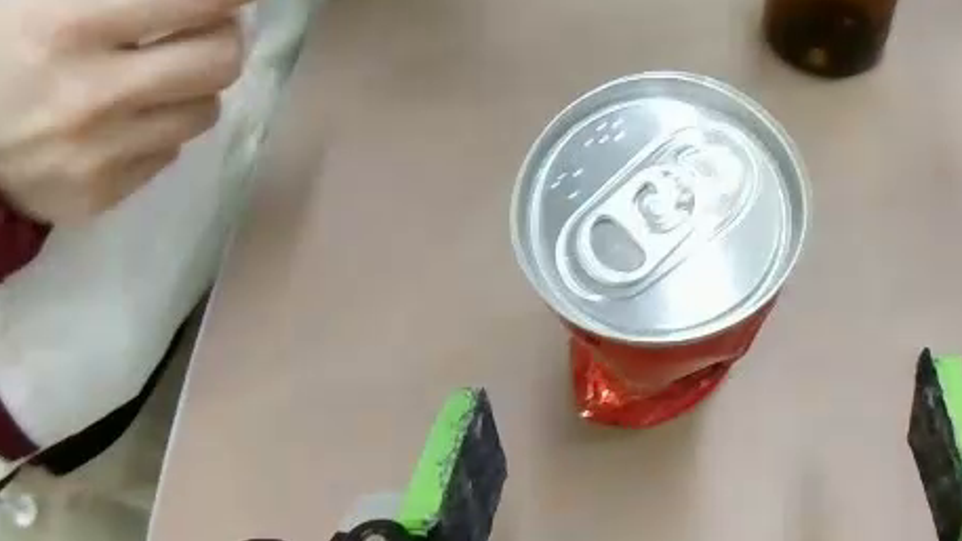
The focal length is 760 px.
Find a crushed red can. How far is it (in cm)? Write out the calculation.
Position in the image: (659, 196)
Edge pixels: (537, 291), (807, 183)
Size in the image = √((807 − 537)² + (291 − 183)²) = 291 px
Real size ≈ 5.0 cm
Depth = focal length × real size / size in the image = 760 × 5.0 / 291 = 13.1 cm
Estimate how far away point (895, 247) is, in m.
0.252
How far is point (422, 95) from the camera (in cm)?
31.7
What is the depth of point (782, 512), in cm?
20.8
